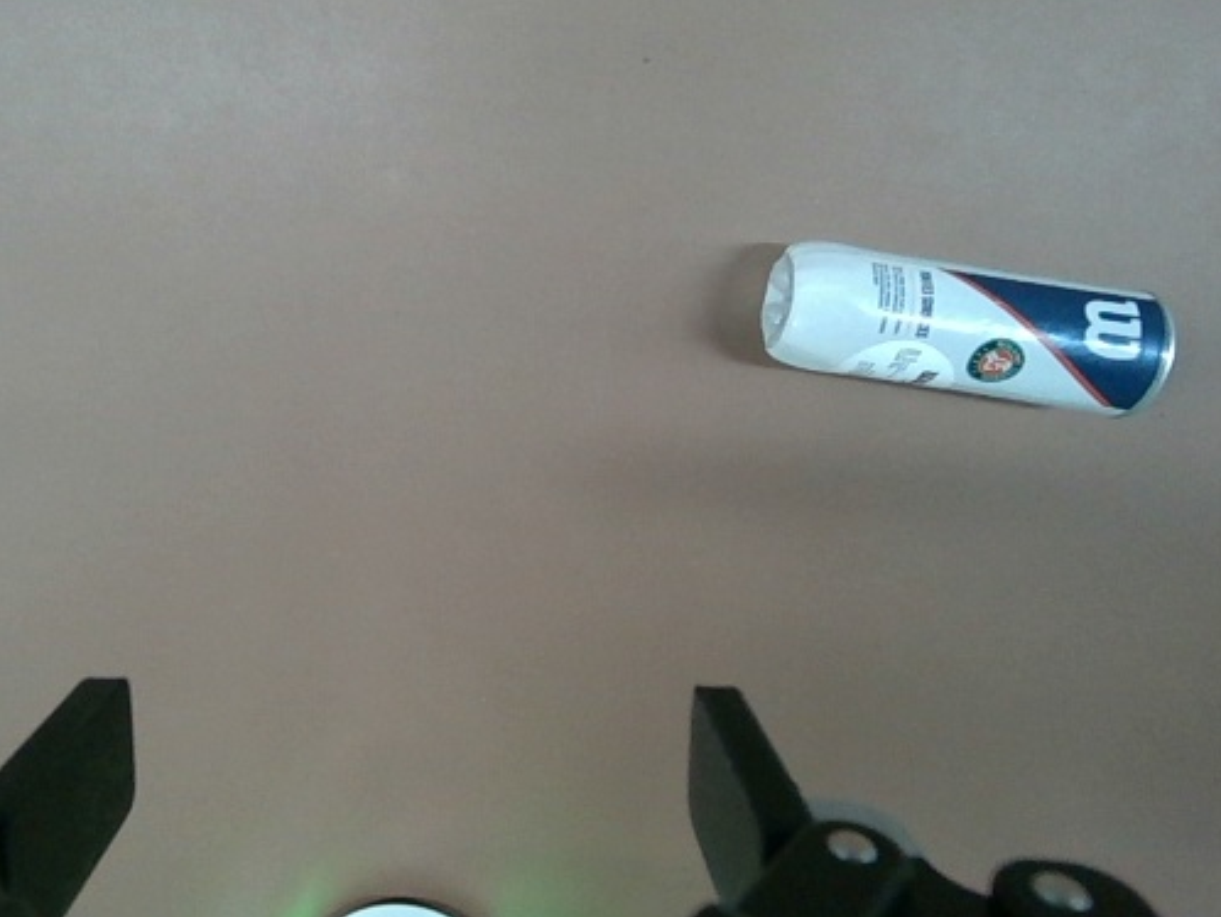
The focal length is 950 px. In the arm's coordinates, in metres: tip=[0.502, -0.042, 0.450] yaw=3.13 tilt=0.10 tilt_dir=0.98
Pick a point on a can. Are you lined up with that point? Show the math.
Can: at (849, 310)
Where the gripper would land: (494, 358)
Offset right in the image ≈ 0.200 m
Offset up in the image ≈ 0.033 m
Image right, in the arm's axes = (cos(yaw), sin(yaw)) = (cos(3.13), sin(3.13)) = (-1.000, 0.012)
Image up, in the arm's axes = (-sin(yaw), cos(yaw)) = (-0.012, -1.000)
Move = offset right · image right + offset up · image up = 0.200 · (-1.000, 0.012) + 0.033 · (-0.012, -1.000) = (-0.200, -0.031) m
Target = tip + move = (0.502, -0.042) + (-0.200, -0.031) = (0.302, -0.073) m
Length of the move = √((-0.200)² + (-0.031)²) = 0.202 m
Lined up (within 0.02 m)? 0.202 ≥ 0.02, so no
